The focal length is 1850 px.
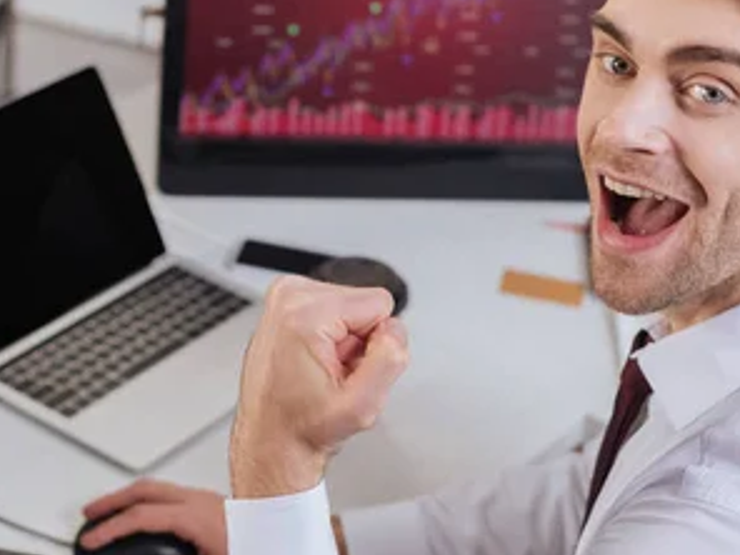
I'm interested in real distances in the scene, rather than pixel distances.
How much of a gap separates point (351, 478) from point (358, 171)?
50 cm

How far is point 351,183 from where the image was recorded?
2099 millimetres

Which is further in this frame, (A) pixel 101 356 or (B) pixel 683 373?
(A) pixel 101 356

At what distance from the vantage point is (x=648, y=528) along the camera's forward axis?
1.24 m

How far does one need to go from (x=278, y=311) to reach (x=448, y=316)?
0.63 m

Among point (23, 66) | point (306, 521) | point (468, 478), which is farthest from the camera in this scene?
point (23, 66)

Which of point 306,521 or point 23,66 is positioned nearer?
point 306,521

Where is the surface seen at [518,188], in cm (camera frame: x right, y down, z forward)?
(17, -10, 214)

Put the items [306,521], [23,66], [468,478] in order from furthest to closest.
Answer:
[23,66], [468,478], [306,521]

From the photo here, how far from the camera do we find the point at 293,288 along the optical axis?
133 centimetres

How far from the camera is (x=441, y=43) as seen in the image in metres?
2.05

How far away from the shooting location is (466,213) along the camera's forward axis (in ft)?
6.94

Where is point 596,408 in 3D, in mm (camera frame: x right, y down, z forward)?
(220, 128, 1811)

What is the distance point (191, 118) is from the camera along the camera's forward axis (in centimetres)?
203

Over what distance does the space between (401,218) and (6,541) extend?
697 millimetres

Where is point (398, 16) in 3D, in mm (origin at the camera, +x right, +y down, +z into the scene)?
(31, -285, 2021)

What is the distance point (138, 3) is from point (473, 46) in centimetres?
177

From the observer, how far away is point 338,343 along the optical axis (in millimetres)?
1305

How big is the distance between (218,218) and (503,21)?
1.26 ft

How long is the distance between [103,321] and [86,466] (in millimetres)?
210

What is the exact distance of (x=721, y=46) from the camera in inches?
50.0

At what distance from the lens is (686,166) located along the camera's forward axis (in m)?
1.32

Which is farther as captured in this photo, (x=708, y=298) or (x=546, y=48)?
(x=546, y=48)
